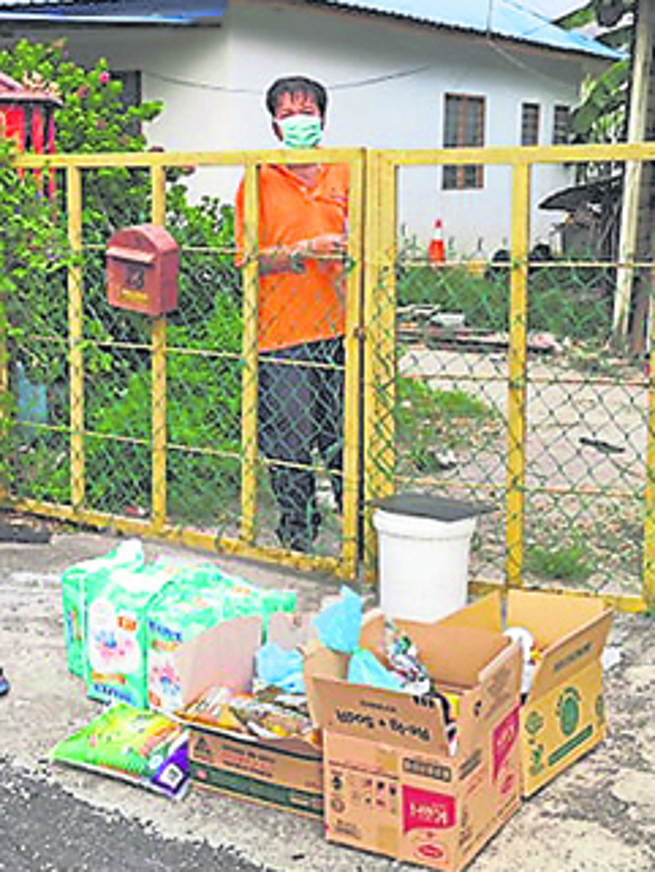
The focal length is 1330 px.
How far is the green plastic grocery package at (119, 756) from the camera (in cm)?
325.8
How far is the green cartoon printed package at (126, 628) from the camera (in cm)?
358.2
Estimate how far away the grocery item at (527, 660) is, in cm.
333.8
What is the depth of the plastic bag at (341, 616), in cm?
305.3
